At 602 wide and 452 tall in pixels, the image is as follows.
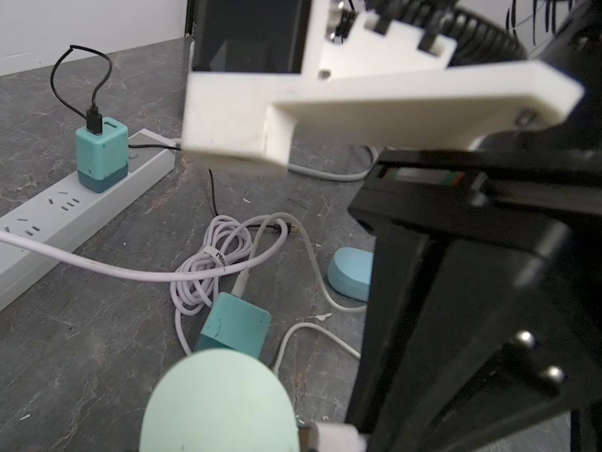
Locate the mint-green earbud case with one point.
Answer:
(218, 451)

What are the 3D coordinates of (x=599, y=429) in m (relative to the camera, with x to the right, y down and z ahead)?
(0.216, 0.144, 0.317)

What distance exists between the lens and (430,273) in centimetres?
13.5

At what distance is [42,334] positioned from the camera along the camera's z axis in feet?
0.695

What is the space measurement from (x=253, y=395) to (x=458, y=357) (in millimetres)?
62

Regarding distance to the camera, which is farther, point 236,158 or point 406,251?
point 406,251

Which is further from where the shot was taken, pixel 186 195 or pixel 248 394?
pixel 186 195

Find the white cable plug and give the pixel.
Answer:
[333, 442]

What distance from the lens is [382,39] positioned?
0.129 meters

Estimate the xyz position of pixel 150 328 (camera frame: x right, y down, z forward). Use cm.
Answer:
(-11.1, 7.1, 24.6)

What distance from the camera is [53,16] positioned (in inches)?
19.73

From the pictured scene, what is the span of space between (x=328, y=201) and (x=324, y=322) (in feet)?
0.547

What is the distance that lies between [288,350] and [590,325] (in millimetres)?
186

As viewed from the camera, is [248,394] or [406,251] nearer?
[248,394]

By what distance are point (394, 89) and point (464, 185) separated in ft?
0.166

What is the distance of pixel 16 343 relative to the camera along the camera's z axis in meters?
0.201

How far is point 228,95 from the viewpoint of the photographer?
10.5cm

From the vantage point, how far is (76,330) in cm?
22.3

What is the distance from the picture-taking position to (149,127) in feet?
1.451
